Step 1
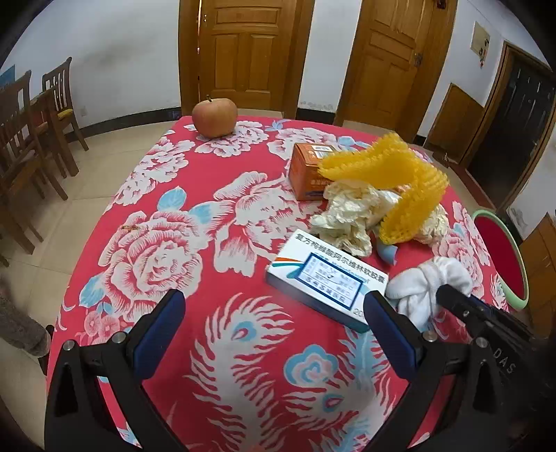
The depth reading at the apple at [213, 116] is 26.6 centimetres.
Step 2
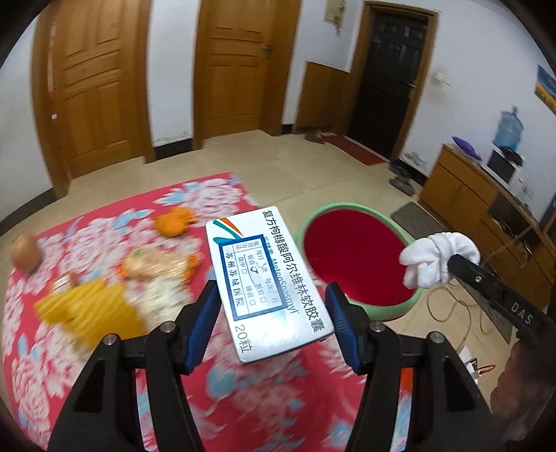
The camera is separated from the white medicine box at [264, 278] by 10.9 centimetres.
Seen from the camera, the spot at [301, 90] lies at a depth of 192.6 centimetres.
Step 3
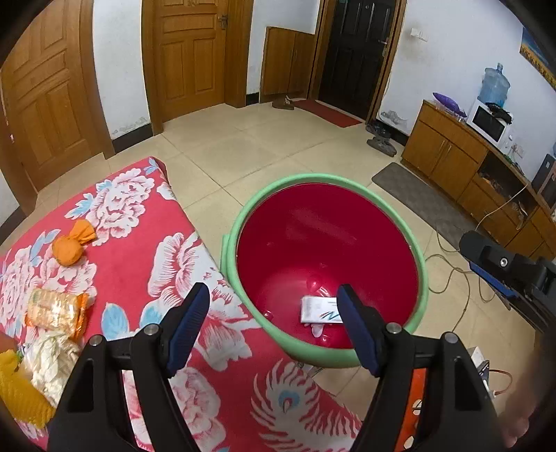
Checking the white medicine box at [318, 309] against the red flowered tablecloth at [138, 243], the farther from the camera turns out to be the white medicine box.
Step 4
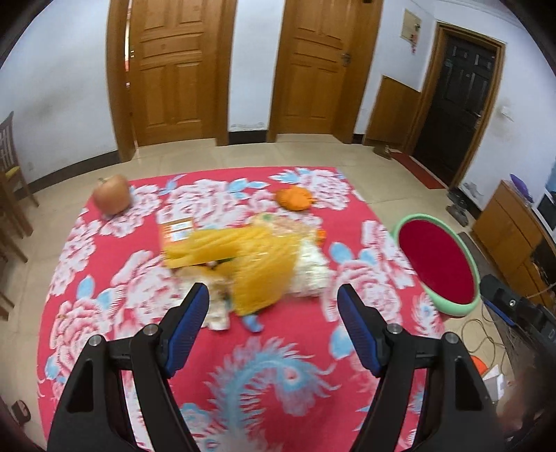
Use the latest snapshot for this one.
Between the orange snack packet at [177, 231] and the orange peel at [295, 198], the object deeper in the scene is the orange peel.
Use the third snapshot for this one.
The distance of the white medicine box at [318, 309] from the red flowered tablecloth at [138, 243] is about 33.6 centimetres.
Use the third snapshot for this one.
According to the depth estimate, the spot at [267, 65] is 169.0 centimetres from the camera.
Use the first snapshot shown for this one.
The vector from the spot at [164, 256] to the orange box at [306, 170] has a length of 15.1 centimetres.
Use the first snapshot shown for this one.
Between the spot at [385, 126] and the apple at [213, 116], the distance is 235.6 centimetres.
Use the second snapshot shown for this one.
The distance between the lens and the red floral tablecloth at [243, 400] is 15.4 centimetres.
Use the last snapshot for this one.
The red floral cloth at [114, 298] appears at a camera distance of 19.3 centimetres.
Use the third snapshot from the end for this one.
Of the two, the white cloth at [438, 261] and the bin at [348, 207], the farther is the bin.
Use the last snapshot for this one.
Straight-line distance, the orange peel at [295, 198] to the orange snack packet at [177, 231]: 18.6 centimetres.
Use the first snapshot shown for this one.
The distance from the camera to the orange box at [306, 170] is 19.6 centimetres.
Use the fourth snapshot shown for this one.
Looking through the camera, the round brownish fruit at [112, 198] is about 25.9 centimetres away.
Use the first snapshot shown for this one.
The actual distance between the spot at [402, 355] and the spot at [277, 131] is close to 35.2 centimetres.
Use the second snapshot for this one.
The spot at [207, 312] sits 9.0 centimetres from the camera.
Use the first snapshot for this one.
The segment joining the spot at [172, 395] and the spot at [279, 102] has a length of 206.5 centimetres.
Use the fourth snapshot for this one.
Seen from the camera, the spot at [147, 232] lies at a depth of 27.4 centimetres.
